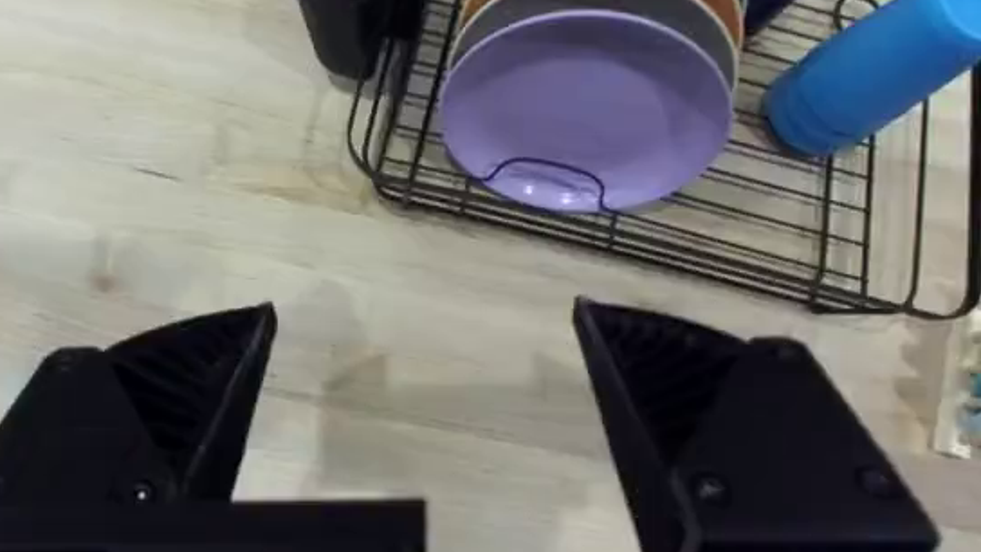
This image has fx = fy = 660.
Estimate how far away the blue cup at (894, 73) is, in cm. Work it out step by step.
Physical size ~ 6.8 cm
Edge pixels: (858, 19), (916, 106)
Apparent size = sqrt((916 - 858)**2 + (106 - 19)**2) = 105 px
Depth = focal length * physical size / apparent size = 660 * 6.8 / 105 = 42.7 cm
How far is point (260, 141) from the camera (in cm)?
48.4
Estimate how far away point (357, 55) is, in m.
0.432
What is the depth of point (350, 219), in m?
0.475
